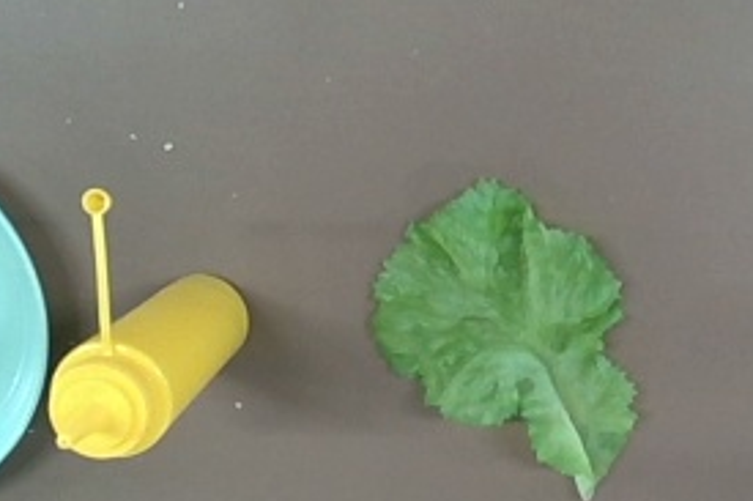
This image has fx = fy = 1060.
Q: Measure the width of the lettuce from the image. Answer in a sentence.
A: To fit around the lettuce, the fingers should spread 14 centimetres.
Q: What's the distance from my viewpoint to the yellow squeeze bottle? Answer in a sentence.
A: The camera's distance to the yellow squeeze bottle comes out to 40 centimetres.
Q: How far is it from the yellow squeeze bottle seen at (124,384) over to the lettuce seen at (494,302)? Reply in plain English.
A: Straight-line distance, the yellow squeeze bottle seen at (124,384) to the lettuce seen at (494,302): 20 centimetres.
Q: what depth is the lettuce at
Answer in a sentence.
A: The estimated depth of the lettuce from the camera is 53 centimetres.
